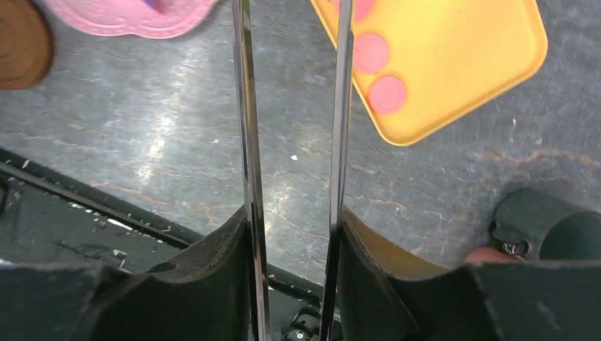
> More than 0.3m between the camera and the surface at (89, 179)? Yes or no?
yes
> need distance the surface at (89, 179) to the surface at (195, 264)
Use metres.
0.386m
> So is the surface at (236, 314) further from the camera than 0.04m, would you say? Yes or no?
yes
